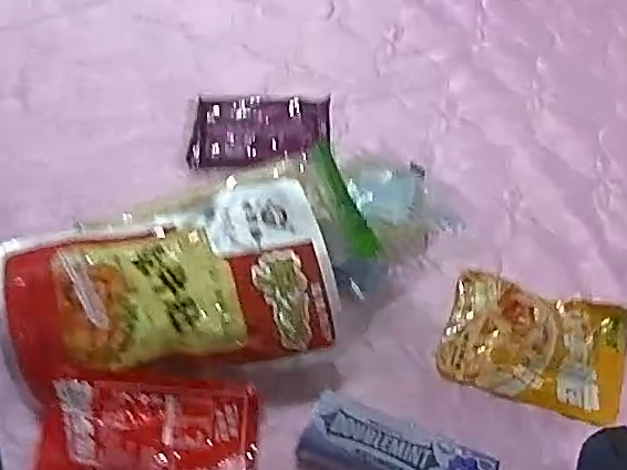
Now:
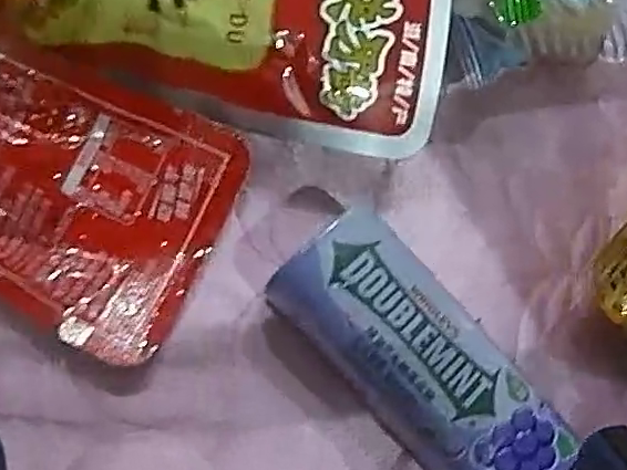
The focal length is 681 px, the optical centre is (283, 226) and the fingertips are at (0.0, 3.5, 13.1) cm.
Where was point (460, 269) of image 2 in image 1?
[390, 400]
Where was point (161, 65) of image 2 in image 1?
[192, 360]
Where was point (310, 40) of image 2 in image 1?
[266, 316]
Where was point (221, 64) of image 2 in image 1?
[225, 349]
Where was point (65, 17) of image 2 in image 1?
[131, 351]
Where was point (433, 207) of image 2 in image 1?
[363, 374]
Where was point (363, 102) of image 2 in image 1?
[306, 337]
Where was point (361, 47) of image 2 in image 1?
[293, 309]
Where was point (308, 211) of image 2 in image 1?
[298, 404]
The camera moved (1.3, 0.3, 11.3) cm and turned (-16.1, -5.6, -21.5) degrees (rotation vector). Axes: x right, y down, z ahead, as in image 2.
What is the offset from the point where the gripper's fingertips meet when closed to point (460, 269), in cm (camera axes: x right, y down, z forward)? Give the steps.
Match in image 1: (390, 400)
Lens distortion: too large to triangulate
Depth by eye ≈ 15.1 cm
Right of the camera = (x - centre x) · depth / focal length = (460 - 283) · 15.1 / 681 = 3.9 cm
Down from the camera = (y - centre y) · depth / focal length = (269 - 226) · 15.1 / 681 = 1.0 cm
From the fingertips = (right, down, depth) - fingertips = (3.9, 1.0, 15.1) - (0.0, 3.5, 13.1) = (3.9, -2.5, 2.0) cm
Between the fingers? no
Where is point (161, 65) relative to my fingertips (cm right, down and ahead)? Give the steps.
Match in image 1: (192, 360)
Lens distortion: small
Without the rotation = (192, 360) rotated by (16.1, 5.6, 21.5) degrees = (252, 141)
Parallax in x = 252 - 161 = 91 px
Pixels from centre = 252 - 283 = -31 px
Depth = (focal length · move right - pixels from centre · move ahead) / parallax = (681 · 1.3 - (-31) · 11.3) / 91 = (885.3 - (-350.3)) / 91 = 1235.6 / 91 = 13.6 cm
Right of the camera = (x - centre x) · depth / focal length = (161 - 283) · 13.6 / 681 = -2.4 cm
Down from the camera = (y - centre y) · depth / focal length = (65 - 226) · 13.6 / 681 = -3.2 cm
From the fingertips = (right, down, depth) - fingertips = (-2.4, -3.2, 13.6) - (0.0, 3.5, 13.1) = (-2.4, -6.7, 0.5) cm
Between the fingers? no
